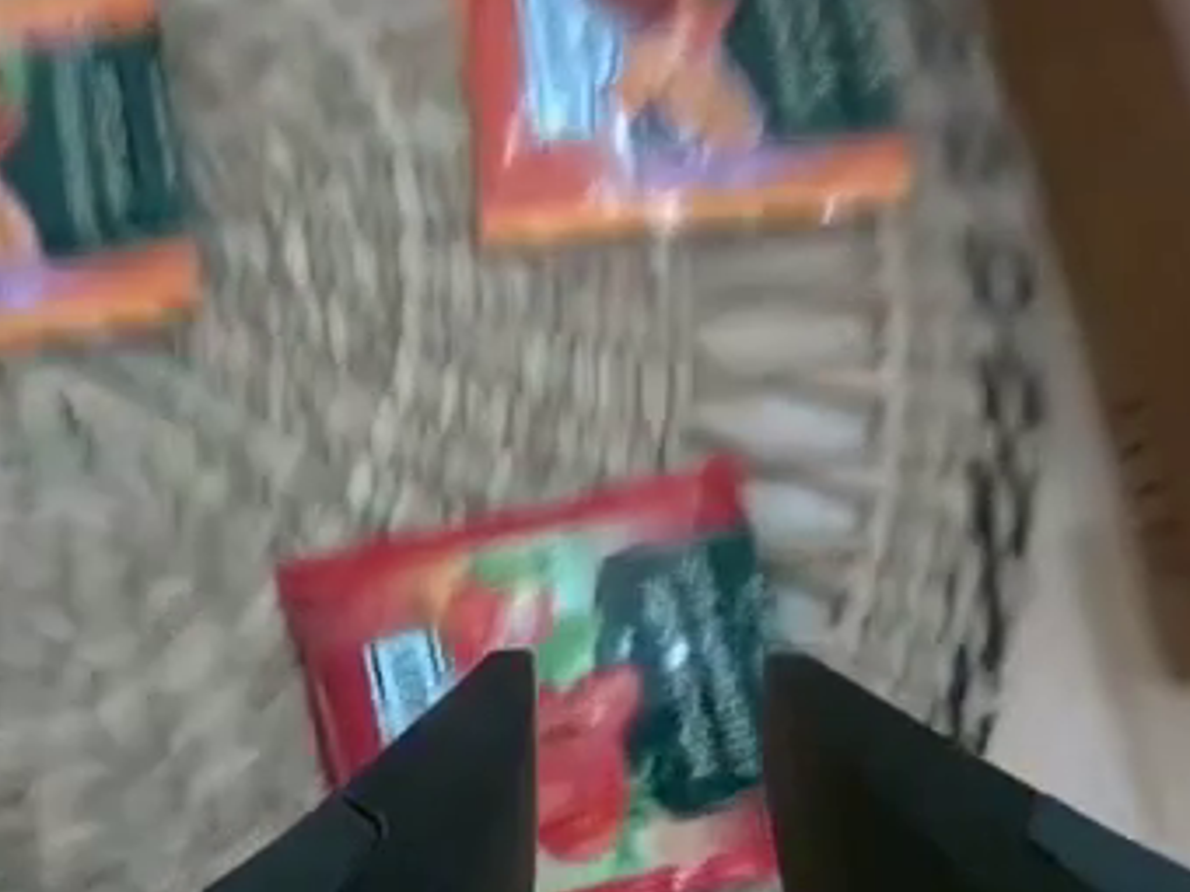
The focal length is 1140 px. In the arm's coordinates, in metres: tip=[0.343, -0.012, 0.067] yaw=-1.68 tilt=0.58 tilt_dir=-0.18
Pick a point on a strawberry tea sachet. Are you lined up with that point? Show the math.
Strawberry tea sachet: at (603, 578)
Spot straight below the gripper: (592, 713)
Gap right in the picture ≈ 0.002 m
Gap up in the picture ≈ 0.021 m
Picture right, in the arm's axes = (cos(yaw), sin(yaw)) = (cos(-1.68), sin(-1.68)) = (-0.109, -0.994)
Picture up, in the arm's axes = (-sin(yaw), cos(yaw)) = (0.994, -0.109)
Move = gap right × picture right + gap up × picture up = 0.002 × (-0.109, -0.994) + 0.021 × (0.994, -0.109) = (0.021, -0.004) m
Target = tip + move = (0.343, -0.012) + (0.021, -0.004) = (0.364, -0.016) m
Distance to move = √(0.021² + (-0.004)²) = 0.021 m
Lined up (within 0.02 m)? 0.021 ≥ 0.02, so no
